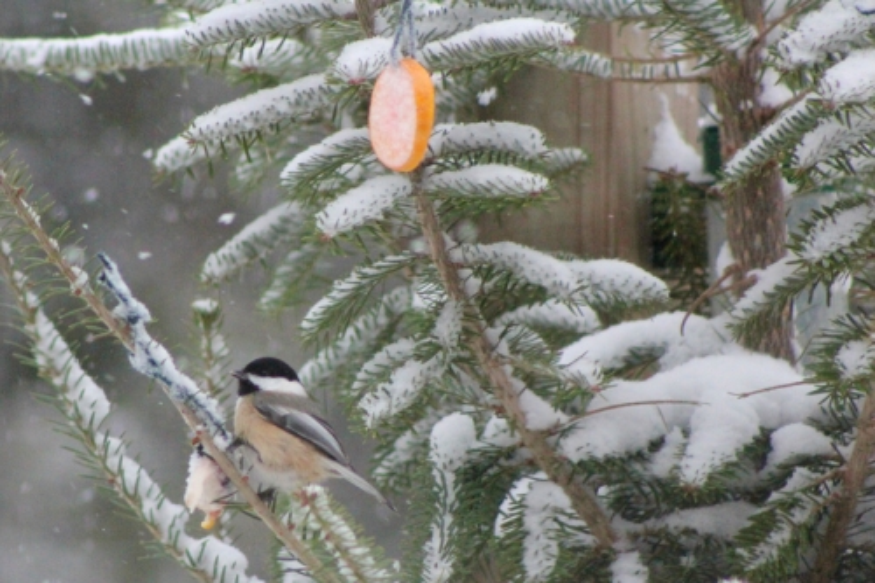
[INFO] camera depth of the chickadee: 105.0 centimetres
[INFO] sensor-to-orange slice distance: 85.1 centimetres
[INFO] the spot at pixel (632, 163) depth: 136.9 centimetres
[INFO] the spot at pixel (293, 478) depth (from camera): 98.1 centimetres
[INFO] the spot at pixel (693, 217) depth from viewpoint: 134.8 centimetres
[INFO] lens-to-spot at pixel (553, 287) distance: 94.3 centimetres
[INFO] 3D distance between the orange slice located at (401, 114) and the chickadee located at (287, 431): 28.7 centimetres
